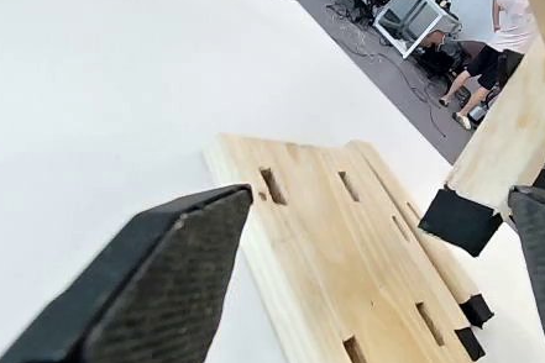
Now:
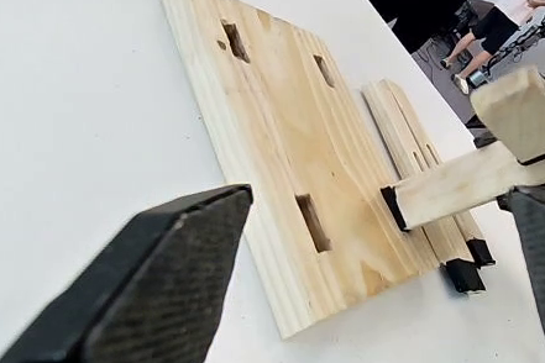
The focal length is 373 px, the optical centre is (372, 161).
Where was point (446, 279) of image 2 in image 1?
hidden
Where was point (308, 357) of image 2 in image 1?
out of view
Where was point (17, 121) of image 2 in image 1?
[13, 246]
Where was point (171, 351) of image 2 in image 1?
on the gripper
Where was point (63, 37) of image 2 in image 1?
[57, 157]
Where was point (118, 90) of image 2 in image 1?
[106, 200]
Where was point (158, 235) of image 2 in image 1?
on the gripper
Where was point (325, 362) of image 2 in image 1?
out of view
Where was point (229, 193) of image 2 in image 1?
on the gripper
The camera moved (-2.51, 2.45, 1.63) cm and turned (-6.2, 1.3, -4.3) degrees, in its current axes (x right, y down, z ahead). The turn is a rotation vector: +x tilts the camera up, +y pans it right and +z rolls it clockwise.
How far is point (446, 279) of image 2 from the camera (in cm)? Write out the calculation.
In image 1: hidden, so can't triangulate
Depth by eye ≈ 34.0 cm
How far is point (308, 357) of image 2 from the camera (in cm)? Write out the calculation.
In image 1: out of view, so can't triangulate
Depth by eye ≈ 19.5 cm
